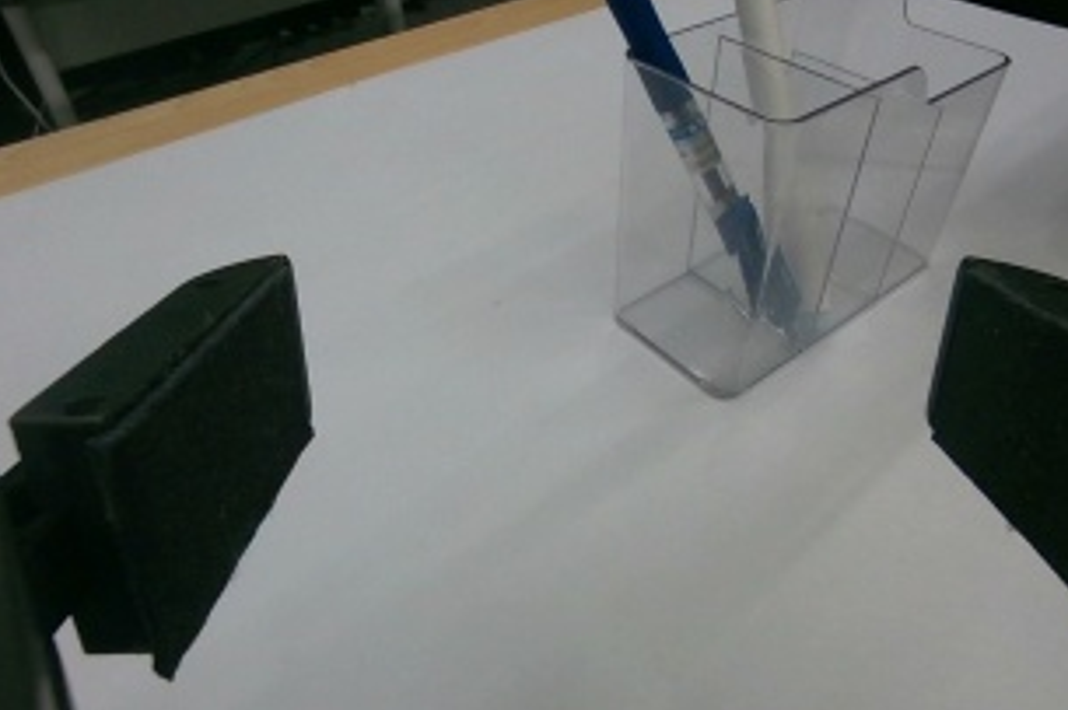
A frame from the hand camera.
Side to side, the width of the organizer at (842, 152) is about 149 millimeters.
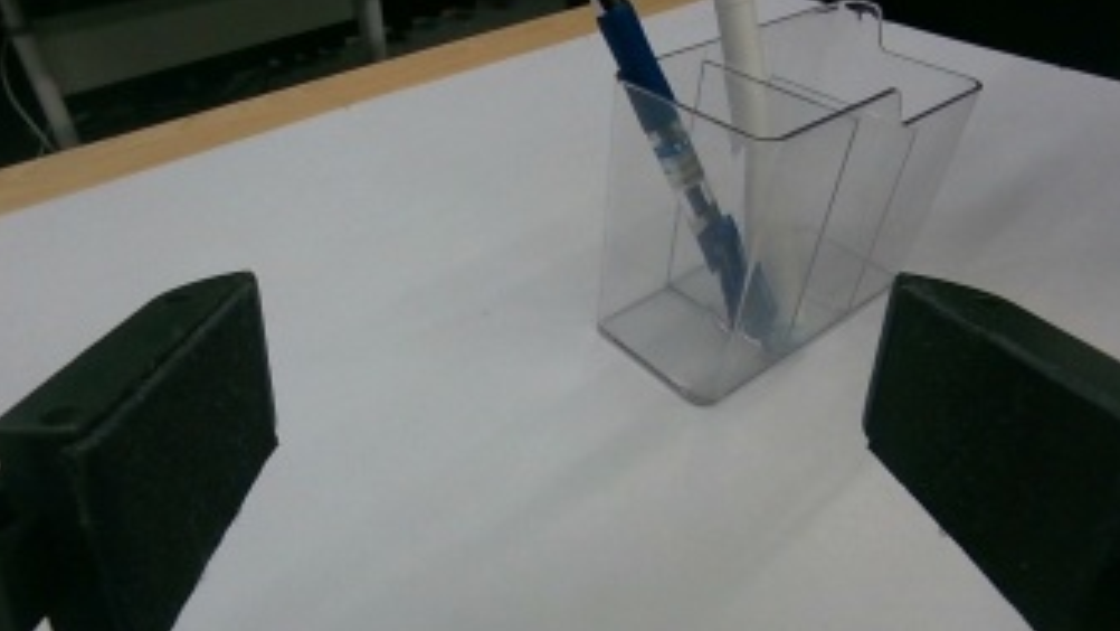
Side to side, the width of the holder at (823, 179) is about 148 millimeters.
